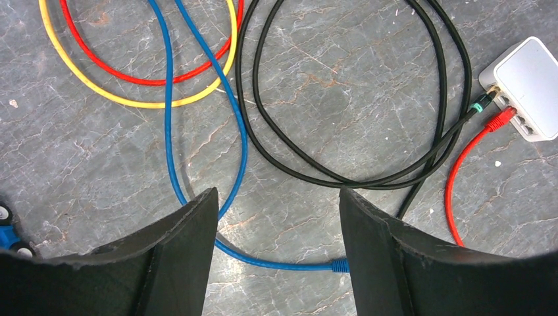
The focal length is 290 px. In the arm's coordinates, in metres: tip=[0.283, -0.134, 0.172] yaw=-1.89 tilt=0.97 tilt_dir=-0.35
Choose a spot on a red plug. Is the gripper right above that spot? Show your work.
Red plug: pixel (501, 120)
Where the gripper would land: (274, 189)
Offset right in the image ~ 0.254 m
Offset up in the image ~ 0.075 m
Image right, in the arm's axes = (cos(yaw), sin(yaw)) = (cos(-1.89), sin(-1.89)) = (-0.314, -0.949)
Image up, in the arm's axes = (-sin(yaw), cos(yaw)) = (0.949, -0.314)
Move = offset right * image right + offset up * image up = 0.254 * (-0.314, -0.949) + 0.075 * (0.949, -0.314) = (-0.009, -0.265) m
Goal = tip + move = (0.283, -0.134) + (-0.009, -0.265) = (0.274, -0.399) m
Length of the move = sqrt((-0.009)**2 + (-0.265)**2) = 0.265 m
Lined up (within 0.02 m)? 0.265 >= 0.02, so no
